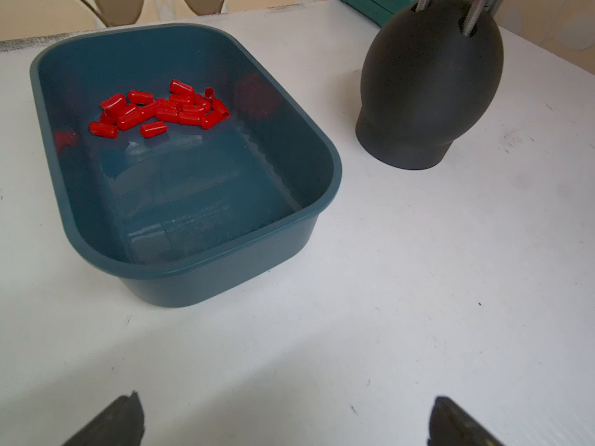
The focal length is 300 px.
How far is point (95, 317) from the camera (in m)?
0.189
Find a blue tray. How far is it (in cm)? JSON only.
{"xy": [187, 209], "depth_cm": 24.2}
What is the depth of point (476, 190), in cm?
29.1
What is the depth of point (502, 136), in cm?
34.7
